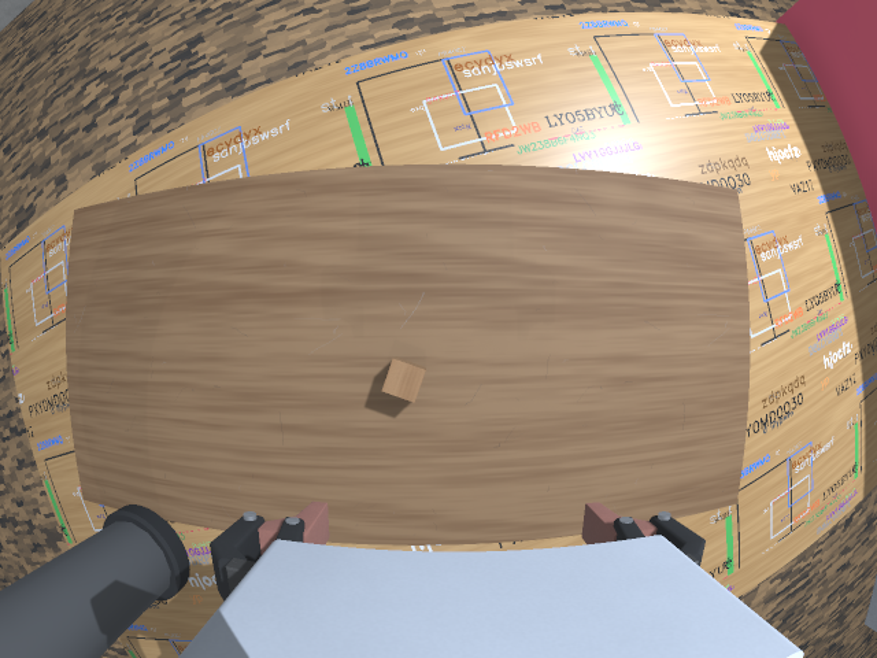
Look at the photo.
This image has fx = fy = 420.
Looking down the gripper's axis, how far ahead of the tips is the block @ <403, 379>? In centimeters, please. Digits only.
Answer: 11.5
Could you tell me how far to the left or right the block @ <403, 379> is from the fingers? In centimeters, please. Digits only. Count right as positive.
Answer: -2.8
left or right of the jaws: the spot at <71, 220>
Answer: left
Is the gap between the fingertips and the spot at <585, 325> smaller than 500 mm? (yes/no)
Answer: Yes
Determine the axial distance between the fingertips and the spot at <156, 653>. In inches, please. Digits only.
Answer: 5.6
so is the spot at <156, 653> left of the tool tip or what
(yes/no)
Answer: Yes
